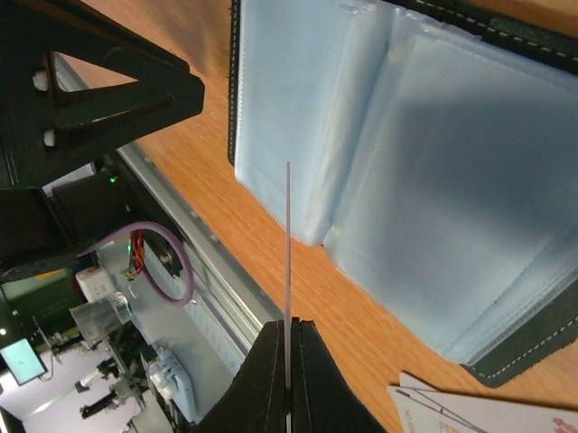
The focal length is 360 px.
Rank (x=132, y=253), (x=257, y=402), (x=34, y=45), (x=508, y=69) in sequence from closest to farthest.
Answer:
(x=257, y=402)
(x=508, y=69)
(x=34, y=45)
(x=132, y=253)

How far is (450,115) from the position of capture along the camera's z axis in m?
0.09

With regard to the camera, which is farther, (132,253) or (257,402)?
(132,253)

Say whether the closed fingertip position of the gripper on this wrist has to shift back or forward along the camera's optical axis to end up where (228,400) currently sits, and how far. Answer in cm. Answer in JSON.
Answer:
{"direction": "back", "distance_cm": 3.9}

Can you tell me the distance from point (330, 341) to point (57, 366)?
365.4cm

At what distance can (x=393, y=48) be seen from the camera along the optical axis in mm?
94

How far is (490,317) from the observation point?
0.10 metres

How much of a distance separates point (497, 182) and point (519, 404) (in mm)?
82

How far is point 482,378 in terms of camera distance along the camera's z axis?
0.404 ft

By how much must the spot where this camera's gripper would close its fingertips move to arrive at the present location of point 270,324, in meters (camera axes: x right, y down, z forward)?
(-0.005, -0.006, -0.007)

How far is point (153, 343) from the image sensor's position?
67.4cm

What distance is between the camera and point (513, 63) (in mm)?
76

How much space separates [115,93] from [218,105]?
5.0 cm

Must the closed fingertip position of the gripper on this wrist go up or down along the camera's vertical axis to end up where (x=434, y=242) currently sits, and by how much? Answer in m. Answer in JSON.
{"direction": "up", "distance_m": 0.025}

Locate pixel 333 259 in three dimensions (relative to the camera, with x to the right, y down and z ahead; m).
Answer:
(0.020, 0.019, 0.150)

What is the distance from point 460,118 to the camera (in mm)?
88

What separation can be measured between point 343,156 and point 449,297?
0.06 metres

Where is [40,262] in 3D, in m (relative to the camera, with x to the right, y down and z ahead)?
(-0.206, 0.041, 0.294)

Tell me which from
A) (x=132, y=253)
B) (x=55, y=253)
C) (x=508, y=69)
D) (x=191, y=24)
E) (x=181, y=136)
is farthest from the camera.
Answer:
(x=132, y=253)

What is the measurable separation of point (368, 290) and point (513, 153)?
7.5cm

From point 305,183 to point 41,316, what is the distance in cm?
377.0

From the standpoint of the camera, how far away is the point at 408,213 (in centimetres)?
11.2

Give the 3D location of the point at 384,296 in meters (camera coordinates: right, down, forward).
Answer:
(0.037, 0.031, 0.134)

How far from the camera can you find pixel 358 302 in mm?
165

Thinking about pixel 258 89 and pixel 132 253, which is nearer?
pixel 258 89

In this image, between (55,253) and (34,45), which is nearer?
(34,45)

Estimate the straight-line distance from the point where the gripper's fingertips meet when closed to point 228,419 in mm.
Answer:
44
